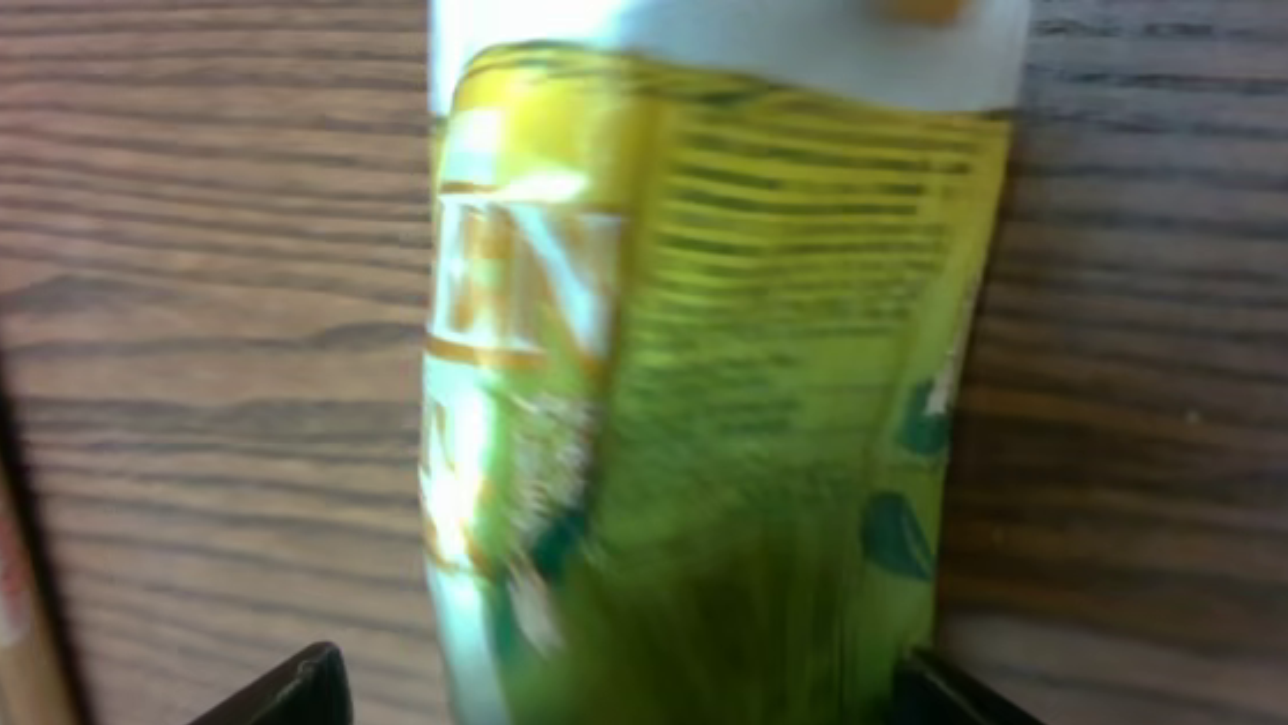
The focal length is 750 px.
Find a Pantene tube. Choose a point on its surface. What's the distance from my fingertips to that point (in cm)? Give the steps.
Where the fingertips would meet: at (612, 687), depth ~ 9.5 cm
Pantene tube: at (721, 160), depth ~ 7.3 cm
Ahead = object depth - fingertip depth = 7.3 - 9.5 = -2.2 cm
Right of the fingertips ~ 1.1 cm
Down from the fingertips ~ -6.0 cm
Total distance = sqrt(ahead**2 + right**2 + down**2) = sqrt((-2.2)**2 + 1.1**2 + (-6.0)**2) = 6.5 cm
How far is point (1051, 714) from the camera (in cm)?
10.3
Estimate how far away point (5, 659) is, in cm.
16.4
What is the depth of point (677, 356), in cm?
7.6
